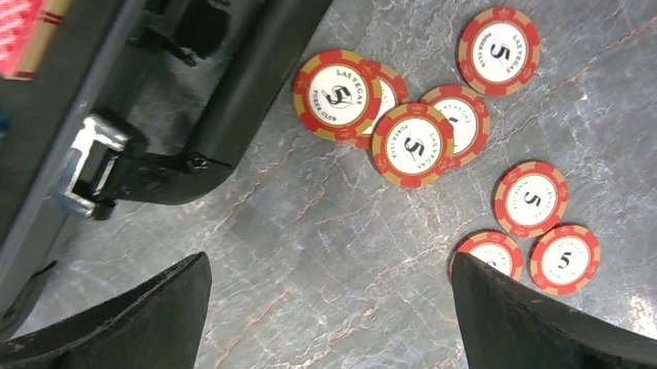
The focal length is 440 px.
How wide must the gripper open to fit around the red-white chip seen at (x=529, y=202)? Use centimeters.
4.0 centimeters
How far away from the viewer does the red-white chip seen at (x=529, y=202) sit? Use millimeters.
226 millimeters
